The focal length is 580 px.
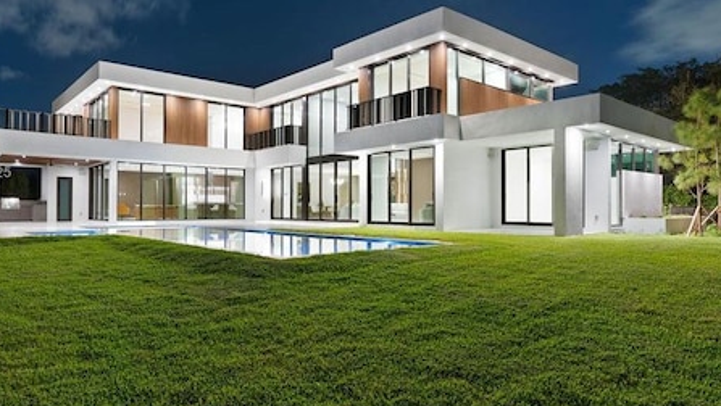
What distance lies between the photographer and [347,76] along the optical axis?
20.3 m

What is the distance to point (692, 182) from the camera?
624 inches

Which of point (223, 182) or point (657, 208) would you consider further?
point (223, 182)

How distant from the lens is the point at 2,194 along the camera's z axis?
27.7 meters

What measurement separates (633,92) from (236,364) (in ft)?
124

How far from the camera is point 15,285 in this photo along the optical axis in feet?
23.1

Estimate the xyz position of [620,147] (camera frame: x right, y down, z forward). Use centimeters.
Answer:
(772, -169, 1788)

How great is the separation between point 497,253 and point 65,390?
7.05 metres

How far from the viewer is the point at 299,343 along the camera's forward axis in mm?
4676

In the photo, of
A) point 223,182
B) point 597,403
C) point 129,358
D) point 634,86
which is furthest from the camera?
point 634,86

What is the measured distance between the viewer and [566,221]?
46.5 ft

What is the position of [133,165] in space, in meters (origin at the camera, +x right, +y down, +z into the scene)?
(-8.88, -1.48, 21.94)

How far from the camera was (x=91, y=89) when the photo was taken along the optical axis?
21580mm

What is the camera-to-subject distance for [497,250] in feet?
32.2

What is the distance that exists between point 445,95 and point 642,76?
24.8 m

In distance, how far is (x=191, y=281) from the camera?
735cm

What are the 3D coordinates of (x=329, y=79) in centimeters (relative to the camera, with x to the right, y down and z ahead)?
(-113, -449, 2079)

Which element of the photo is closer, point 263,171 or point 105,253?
point 105,253

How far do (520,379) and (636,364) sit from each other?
93cm

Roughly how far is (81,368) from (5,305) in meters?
2.64

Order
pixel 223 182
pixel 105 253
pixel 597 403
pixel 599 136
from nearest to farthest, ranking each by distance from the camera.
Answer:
pixel 597 403, pixel 105 253, pixel 599 136, pixel 223 182

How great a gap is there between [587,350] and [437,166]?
12.1 metres

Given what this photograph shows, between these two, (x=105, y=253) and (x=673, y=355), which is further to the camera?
(x=105, y=253)
